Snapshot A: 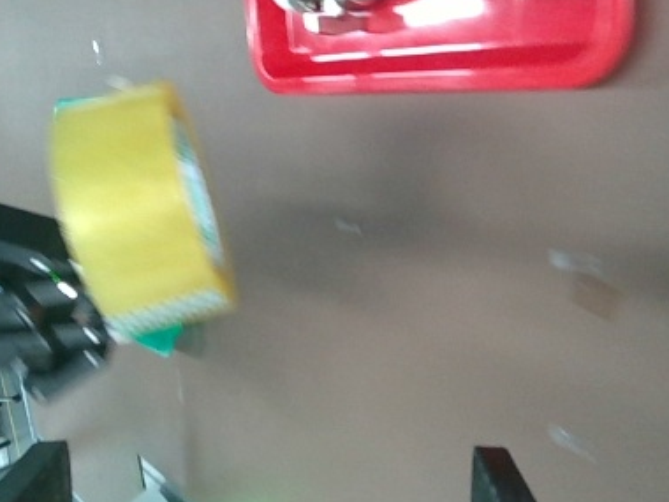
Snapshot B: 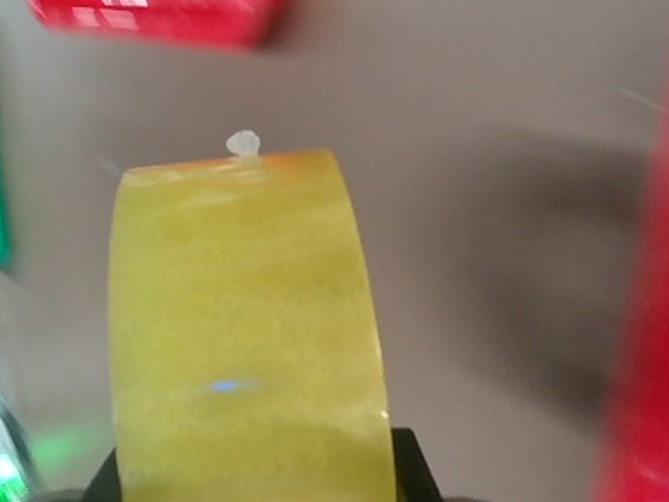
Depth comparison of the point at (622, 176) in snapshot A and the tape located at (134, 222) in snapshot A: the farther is the point at (622, 176) in snapshot A.
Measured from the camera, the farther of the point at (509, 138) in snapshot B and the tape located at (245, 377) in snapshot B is the point at (509, 138) in snapshot B.
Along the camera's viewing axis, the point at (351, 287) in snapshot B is thirteen centimetres out.
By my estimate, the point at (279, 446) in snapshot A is seventy-eight centimetres from the camera.
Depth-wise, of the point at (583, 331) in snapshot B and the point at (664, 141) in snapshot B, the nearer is the point at (664, 141) in snapshot B.
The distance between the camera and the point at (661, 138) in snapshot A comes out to thirty-eight centimetres.
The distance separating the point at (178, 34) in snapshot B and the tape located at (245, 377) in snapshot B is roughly thirty-three centimetres.
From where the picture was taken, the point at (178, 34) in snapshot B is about forty-one centimetres away.
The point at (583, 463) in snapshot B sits thirty centimetres from the camera.
